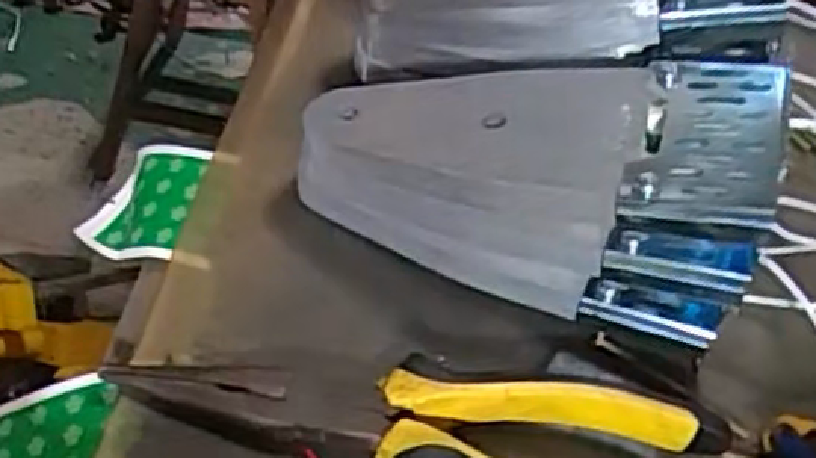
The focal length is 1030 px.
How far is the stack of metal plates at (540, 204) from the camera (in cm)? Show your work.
Endpoints: (295, 186), (776, 201)
Physical size ≈ 17.1 cm
Size in pixels = √((776 - 295)² + (201 - 186)²) = 481 px
Depth = focal length × physical size / size in pixels = 1030 × 17.1 / 481 = 36.6 cm
